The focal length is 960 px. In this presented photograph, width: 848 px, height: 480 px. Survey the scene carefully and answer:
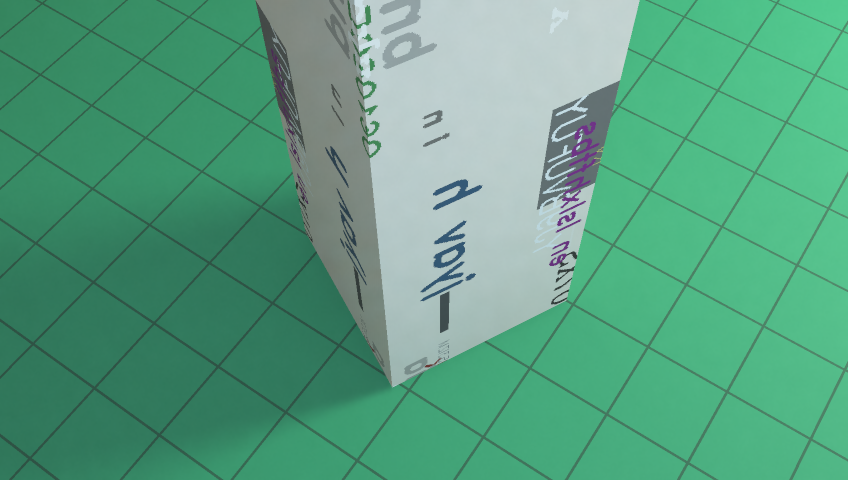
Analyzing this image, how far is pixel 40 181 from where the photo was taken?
361 mm

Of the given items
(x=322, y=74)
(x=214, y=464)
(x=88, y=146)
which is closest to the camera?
(x=322, y=74)

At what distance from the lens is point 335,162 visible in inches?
9.62

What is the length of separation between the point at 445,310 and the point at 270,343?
0.070m

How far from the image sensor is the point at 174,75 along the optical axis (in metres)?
0.388

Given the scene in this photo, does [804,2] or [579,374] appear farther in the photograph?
[804,2]

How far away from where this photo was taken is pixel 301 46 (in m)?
0.223

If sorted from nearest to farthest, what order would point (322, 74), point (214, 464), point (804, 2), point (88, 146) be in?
point (322, 74) < point (214, 464) < point (88, 146) < point (804, 2)

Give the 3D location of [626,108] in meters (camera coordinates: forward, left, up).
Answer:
(0.376, -0.079, 0.051)

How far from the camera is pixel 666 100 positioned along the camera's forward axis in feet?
1.241

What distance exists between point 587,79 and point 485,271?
2.94 inches

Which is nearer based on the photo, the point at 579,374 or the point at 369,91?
the point at 369,91

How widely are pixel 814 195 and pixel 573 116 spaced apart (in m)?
0.159

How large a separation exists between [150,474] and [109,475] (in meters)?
0.013

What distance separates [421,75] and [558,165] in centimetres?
7.0

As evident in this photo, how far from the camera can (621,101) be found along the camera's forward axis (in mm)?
378

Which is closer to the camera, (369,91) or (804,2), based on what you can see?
(369,91)

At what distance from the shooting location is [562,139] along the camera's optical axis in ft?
0.798

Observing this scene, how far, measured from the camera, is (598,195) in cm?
35.5

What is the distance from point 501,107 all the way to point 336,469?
139 millimetres

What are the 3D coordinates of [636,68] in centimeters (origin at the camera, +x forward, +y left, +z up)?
(38.7, -8.5, 6.9)

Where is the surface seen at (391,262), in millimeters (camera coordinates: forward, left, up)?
(249, 8, -6)

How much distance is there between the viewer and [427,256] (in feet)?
0.841
